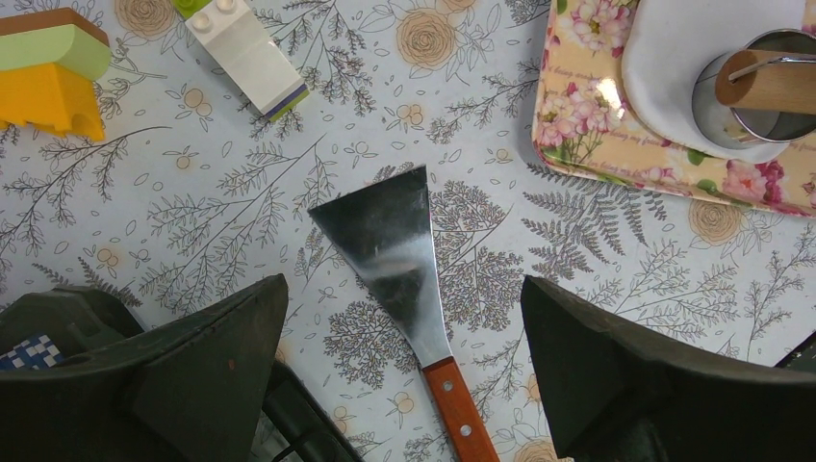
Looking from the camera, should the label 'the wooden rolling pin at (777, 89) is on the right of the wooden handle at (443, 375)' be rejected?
no
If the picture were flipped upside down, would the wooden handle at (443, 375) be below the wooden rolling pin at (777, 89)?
no
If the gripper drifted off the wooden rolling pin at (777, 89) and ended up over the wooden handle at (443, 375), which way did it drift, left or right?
left
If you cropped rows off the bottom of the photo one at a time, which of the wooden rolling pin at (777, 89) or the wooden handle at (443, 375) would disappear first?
the wooden handle
